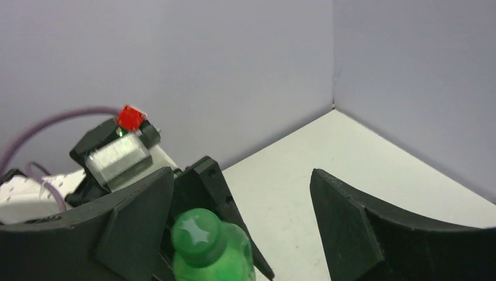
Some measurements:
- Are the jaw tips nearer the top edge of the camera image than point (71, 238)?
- Yes.
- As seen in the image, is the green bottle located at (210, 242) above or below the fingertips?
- Below.
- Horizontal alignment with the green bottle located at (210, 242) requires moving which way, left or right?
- Left.
